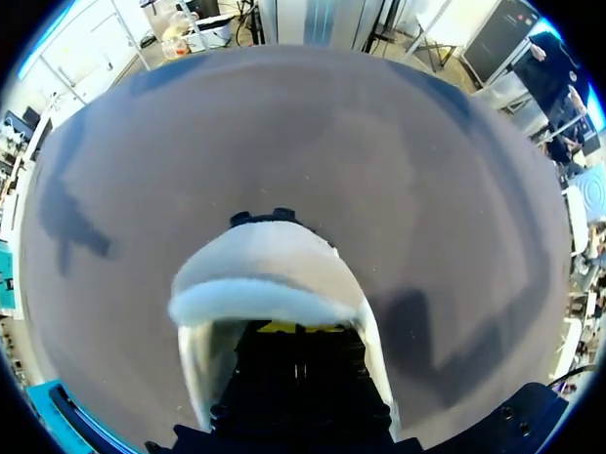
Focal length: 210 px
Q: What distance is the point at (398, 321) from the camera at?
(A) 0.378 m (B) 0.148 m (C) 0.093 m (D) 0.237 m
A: B
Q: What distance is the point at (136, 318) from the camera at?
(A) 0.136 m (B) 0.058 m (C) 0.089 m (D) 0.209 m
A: A
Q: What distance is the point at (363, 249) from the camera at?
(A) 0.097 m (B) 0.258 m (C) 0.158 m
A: C
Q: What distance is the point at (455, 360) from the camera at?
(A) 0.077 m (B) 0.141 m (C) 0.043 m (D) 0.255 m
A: B
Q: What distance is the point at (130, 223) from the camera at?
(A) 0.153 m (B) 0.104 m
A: A
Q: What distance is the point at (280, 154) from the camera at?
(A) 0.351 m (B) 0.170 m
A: B
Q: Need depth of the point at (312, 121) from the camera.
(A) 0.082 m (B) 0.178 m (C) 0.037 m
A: B
